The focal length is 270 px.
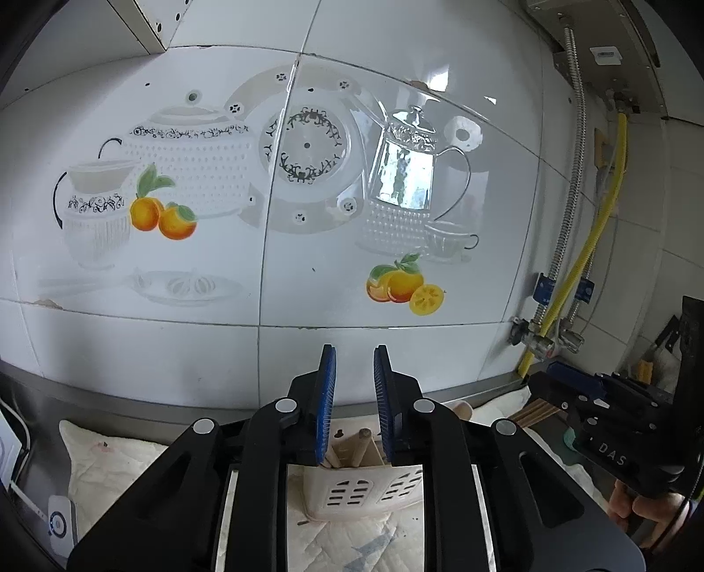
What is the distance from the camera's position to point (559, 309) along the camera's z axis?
375 millimetres

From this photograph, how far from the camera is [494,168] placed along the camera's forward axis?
0.27 m

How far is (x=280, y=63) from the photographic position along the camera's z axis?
164 mm

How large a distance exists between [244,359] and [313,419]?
19.9cm

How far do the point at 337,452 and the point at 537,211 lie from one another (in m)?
0.41

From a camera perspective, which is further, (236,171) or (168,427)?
(168,427)

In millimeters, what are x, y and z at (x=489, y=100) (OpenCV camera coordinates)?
(158, -216, 235)

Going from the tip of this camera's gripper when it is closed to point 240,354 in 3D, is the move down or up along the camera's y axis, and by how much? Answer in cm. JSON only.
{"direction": "down", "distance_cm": 3.4}

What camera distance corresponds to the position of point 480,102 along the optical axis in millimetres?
233

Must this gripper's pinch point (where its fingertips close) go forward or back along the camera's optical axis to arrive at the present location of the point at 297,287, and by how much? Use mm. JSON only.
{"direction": "forward", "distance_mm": 110}

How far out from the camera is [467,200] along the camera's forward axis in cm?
27.0

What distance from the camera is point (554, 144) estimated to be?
0.956ft

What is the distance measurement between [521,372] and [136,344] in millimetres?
586

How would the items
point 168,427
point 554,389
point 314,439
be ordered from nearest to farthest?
point 314,439
point 554,389
point 168,427

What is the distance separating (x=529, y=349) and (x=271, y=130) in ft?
1.44

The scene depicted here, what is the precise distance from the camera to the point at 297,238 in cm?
22.5

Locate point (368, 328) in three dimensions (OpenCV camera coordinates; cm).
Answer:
(1.5, 4.6, 28.3)

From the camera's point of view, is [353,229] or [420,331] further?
[420,331]

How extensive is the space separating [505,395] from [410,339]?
25.0 centimetres

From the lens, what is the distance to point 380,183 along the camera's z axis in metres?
0.23

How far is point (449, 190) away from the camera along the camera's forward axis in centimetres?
25.8

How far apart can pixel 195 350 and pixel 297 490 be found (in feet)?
0.72

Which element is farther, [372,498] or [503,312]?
[503,312]

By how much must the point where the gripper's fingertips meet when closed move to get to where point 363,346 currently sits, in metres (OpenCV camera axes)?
(0.010, 0.032, 0.158)

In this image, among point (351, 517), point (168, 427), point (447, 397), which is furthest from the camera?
point (447, 397)

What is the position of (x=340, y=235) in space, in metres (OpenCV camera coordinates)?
(-0.012, -0.043, 0.237)

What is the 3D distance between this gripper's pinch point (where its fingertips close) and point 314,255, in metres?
0.13
